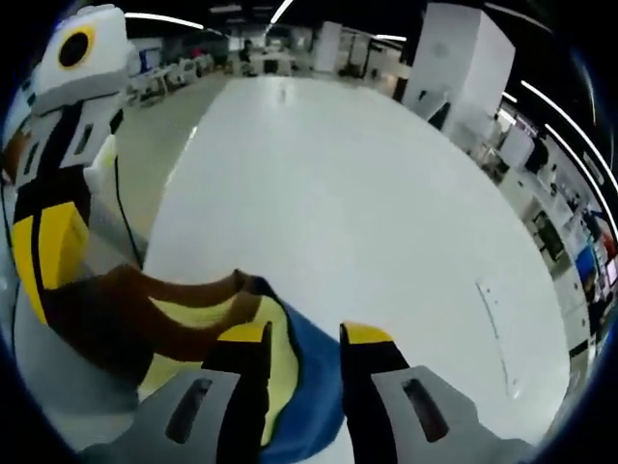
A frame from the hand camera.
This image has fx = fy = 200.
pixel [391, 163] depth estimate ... 500 mm
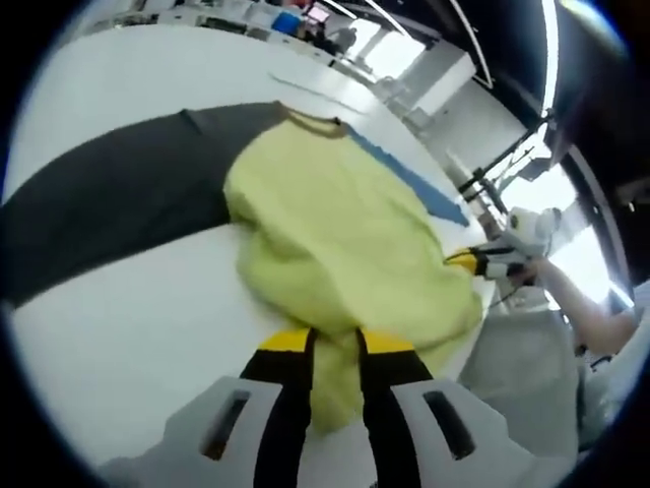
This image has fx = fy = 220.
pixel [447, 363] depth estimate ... 180 mm
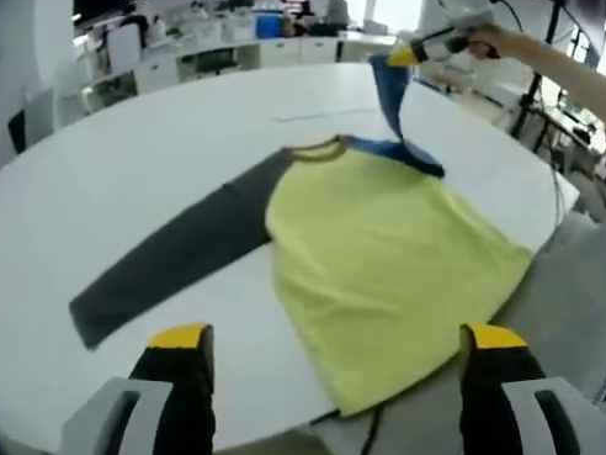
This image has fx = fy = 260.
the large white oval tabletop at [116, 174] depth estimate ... 458 mm
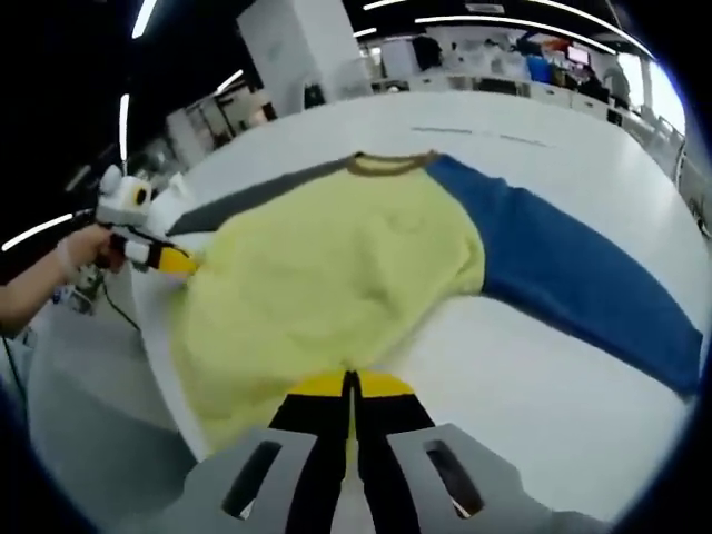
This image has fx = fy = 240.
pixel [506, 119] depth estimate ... 365 mm
